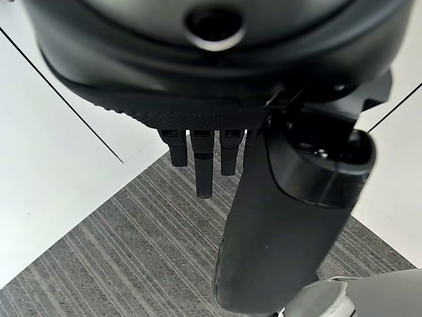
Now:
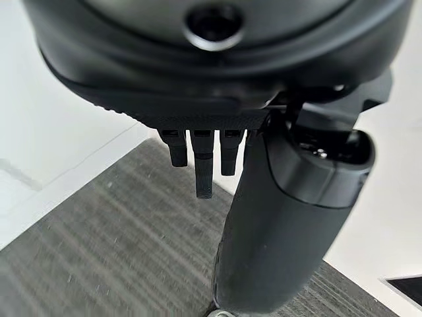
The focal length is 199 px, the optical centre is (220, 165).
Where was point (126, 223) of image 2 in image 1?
[195, 200]
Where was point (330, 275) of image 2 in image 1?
hidden
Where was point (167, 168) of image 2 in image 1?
hidden
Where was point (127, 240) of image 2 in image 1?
[197, 216]
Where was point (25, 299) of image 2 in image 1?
[108, 263]
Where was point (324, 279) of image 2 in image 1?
hidden
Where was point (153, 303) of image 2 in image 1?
hidden
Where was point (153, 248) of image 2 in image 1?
[222, 227]
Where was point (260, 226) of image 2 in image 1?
on the gripper
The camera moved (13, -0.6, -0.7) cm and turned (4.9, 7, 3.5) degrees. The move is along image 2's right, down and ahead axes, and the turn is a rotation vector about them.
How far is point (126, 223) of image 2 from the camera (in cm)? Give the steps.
Same point in image 1: (195, 200)
Lens distortion: small
With the camera's turn undone = (195, 200) rotated by (-4.9, -7, -3.5) degrees = (172, 221)
Parallax in x = 172 − 126 = 46 px
Pixels from centre = 172 − 220 = -48 px
Depth = (focal length × move right − pixels from centre × move ahead) ÷ parallax = (199 × 13 − (-48) × (-0.7)) ÷ 46 = (2587 − 33.6) ÷ 46 = 2553.4 ÷ 46 = 55.5 cm
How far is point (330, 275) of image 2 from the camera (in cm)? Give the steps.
Same point in image 1: hidden, so can't triangulate
Estimated depth ≈ 55.2 cm
